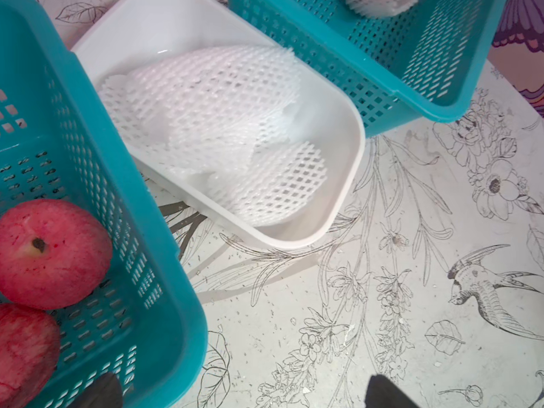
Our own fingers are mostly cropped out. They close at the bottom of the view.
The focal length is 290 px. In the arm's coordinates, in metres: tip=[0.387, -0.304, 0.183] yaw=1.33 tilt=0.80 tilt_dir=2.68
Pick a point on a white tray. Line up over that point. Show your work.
White tray: pixel (166, 19)
Where the gripper would land: (204, 350)
Error right in the image ≈ -0.052 m
Error up in the image ≈ 0.286 m
Image right, in the arm's axes = (cos(yaw), sin(yaw)) = (cos(1.33), sin(1.33)) = (0.238, 0.971)
Image up, in the arm's axes = (-sin(yaw), cos(yaw)) = (-0.971, 0.238)
Move = error right × image right + error up × image up = -0.052 × (0.238, 0.971) + 0.286 × (-0.971, 0.238) = (-0.290, 0.018) m
New position = tip + move = (0.387, -0.304) + (-0.290, 0.018) = (0.097, -0.286) m
Length of the move = √((-0.290)² + 0.018²) = 0.291 m
Lined up already (within 0.02 m)? 0.291 ≥ 0.02, so no
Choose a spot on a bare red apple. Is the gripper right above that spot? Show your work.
Bare red apple: pixel (47, 259)
Where the gripper would land: (204, 350)
Error right in the image ≈ -0.104 m
Error up in the image ≈ 0.056 m
Image right, in the arm's axes = (cos(yaw), sin(yaw)) = (cos(1.33), sin(1.33)) = (0.238, 0.971)
Image up, in the arm's axes = (-sin(yaw), cos(yaw)) = (-0.971, 0.238)
Move = error right × image right + error up × image up = -0.104 × (0.238, 0.971) + 0.056 × (-0.971, 0.238) = (-0.079, -0.088) m
New position = tip + move = (0.387, -0.304) + (-0.079, -0.088) = (0.308, -0.392) m
Length of the move = √((-0.079)² + (-0.088)²) = 0.118 m
Lined up (within 0.02 m)? 0.118 ≥ 0.02, so no
